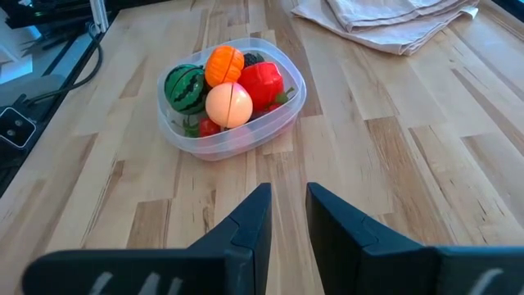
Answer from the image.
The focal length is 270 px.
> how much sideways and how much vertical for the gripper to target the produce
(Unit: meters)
left: 0.050 meters, up: 0.005 meters
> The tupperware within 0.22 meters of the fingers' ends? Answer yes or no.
yes
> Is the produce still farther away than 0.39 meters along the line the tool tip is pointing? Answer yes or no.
no
